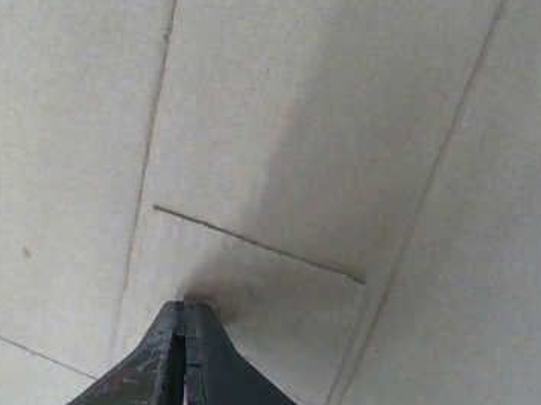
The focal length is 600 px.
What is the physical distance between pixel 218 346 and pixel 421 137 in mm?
58

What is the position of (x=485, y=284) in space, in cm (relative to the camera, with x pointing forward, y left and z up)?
(13.1, -4.5, -1.8)

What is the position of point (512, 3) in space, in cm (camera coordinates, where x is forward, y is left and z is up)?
(11.4, -4.3, 3.5)

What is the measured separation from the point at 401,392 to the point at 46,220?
0.100 m

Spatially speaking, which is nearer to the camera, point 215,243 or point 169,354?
point 169,354

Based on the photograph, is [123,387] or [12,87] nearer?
[123,387]

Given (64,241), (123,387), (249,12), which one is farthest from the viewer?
(64,241)

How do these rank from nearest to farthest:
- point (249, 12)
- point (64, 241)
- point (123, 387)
point (123, 387) → point (249, 12) → point (64, 241)

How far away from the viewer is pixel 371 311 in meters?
0.139

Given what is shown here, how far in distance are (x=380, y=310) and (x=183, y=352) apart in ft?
0.165

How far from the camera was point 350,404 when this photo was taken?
14.9 cm

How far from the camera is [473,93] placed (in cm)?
11.9

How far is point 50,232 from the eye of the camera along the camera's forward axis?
0.153 metres

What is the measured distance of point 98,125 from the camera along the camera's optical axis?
139 millimetres

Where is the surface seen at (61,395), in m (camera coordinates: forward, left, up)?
(0.173, 0.064, -0.059)

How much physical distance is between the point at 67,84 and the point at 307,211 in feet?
0.208

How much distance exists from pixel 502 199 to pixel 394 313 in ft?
0.111

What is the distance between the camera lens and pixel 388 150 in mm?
126

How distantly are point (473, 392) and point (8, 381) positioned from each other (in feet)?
0.444

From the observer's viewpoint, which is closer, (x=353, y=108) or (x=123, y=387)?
(x=123, y=387)

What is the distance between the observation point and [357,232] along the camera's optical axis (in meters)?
0.133

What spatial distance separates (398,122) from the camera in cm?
12.4

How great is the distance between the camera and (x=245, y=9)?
4.83 inches
